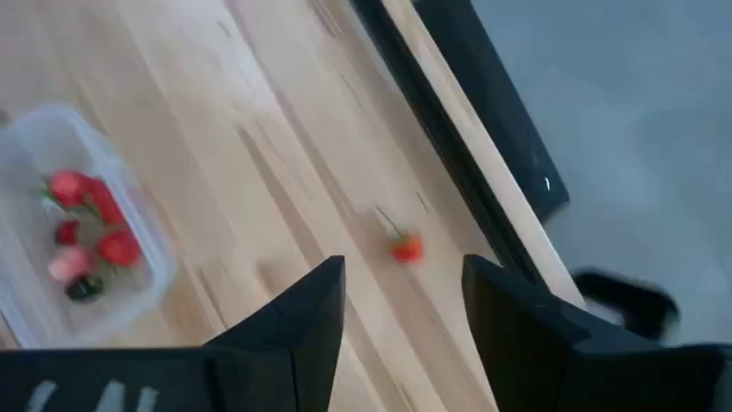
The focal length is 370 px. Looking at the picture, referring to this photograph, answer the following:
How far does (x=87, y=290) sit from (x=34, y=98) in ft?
0.611

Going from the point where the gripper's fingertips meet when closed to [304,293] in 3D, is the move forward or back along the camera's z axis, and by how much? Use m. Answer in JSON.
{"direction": "back", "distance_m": 0.030}

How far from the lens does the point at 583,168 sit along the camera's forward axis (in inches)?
45.02

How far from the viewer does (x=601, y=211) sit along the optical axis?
1.136 meters

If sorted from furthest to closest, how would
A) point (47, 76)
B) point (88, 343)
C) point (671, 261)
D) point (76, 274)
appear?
1. point (671, 261)
2. point (47, 76)
3. point (76, 274)
4. point (88, 343)

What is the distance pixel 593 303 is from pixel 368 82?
26.5 centimetres

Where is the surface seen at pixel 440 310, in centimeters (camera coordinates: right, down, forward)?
(5.7, 8.7, 31.2)

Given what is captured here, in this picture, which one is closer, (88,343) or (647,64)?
(88,343)

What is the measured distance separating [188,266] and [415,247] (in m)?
0.200

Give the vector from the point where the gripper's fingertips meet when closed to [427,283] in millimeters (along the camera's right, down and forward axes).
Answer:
(35, 46, 204)

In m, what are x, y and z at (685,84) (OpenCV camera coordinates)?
(0.971, -0.382, 1.137)

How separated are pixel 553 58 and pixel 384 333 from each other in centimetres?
116.7

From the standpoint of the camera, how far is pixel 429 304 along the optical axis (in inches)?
12.30

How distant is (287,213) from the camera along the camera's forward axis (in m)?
0.322

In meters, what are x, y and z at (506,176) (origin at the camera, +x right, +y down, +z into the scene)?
(0.109, -0.025, 0.303)

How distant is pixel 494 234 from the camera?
300 mm

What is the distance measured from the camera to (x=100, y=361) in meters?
0.034

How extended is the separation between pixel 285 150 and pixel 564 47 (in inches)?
46.13

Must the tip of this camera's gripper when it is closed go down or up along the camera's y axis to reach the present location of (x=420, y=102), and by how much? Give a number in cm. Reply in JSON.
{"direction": "up", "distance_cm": 10.6}

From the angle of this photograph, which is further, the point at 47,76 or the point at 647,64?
the point at 647,64

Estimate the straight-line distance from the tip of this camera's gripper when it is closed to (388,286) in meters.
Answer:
0.211

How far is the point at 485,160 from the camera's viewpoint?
11.81 inches

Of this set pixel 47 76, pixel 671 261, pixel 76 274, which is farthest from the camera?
pixel 671 261

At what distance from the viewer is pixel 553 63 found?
116.0cm

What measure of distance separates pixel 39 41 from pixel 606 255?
1334 millimetres

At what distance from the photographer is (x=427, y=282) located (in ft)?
1.028

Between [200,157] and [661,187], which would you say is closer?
[200,157]
